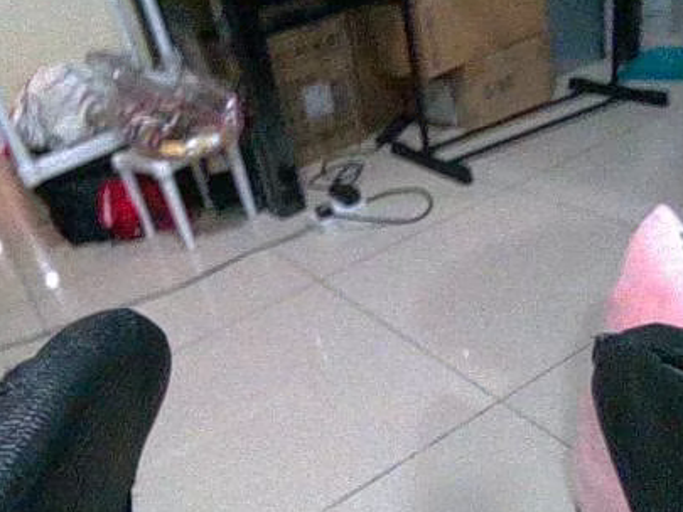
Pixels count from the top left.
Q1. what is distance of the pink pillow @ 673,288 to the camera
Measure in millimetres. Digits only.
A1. 630

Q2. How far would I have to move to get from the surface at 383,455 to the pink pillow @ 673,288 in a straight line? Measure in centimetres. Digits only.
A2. 52.4

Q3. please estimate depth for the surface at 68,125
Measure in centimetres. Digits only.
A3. 186.1

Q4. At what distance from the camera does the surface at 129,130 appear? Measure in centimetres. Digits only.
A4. 165.8

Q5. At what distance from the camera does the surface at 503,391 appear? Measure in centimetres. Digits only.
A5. 107.9

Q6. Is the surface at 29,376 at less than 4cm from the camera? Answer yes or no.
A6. no

